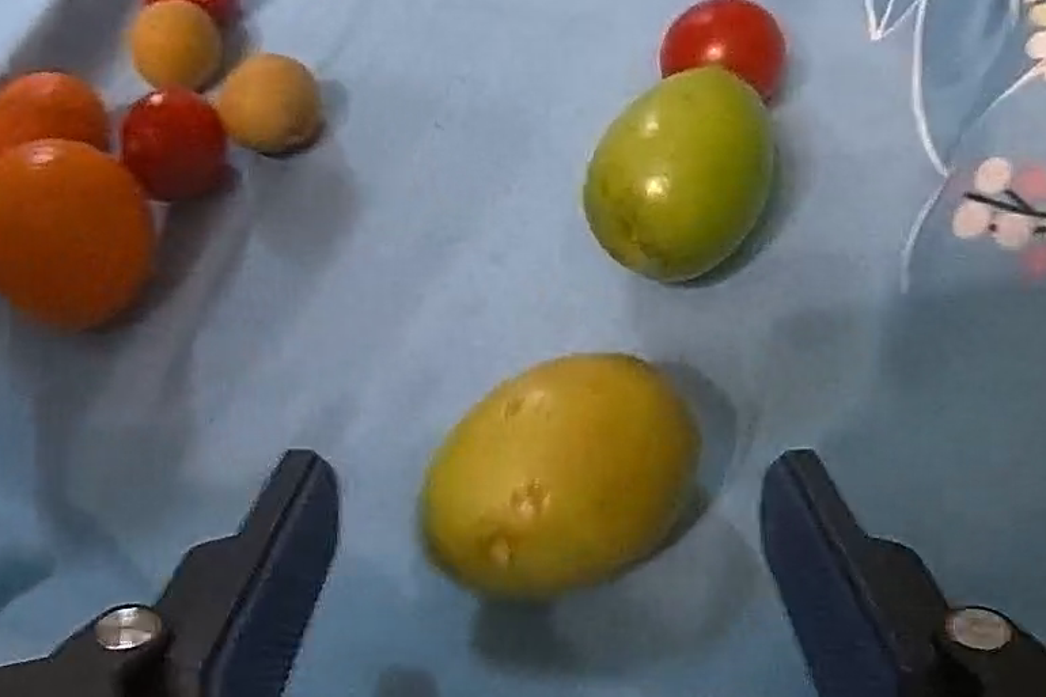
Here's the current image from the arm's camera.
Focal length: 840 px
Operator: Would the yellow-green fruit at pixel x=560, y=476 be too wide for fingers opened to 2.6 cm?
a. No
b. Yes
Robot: b. Yes
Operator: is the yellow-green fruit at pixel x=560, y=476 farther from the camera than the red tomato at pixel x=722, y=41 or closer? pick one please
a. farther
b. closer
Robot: b. closer
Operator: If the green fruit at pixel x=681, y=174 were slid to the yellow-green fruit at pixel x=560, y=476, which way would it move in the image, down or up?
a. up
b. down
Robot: b. down
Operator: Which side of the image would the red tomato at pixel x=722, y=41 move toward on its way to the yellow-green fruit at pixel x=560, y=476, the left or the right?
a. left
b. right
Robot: a. left
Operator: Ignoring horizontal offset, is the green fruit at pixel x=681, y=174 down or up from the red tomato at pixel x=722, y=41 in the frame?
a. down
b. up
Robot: a. down
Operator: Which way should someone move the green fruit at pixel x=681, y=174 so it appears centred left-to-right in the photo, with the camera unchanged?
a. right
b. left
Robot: b. left
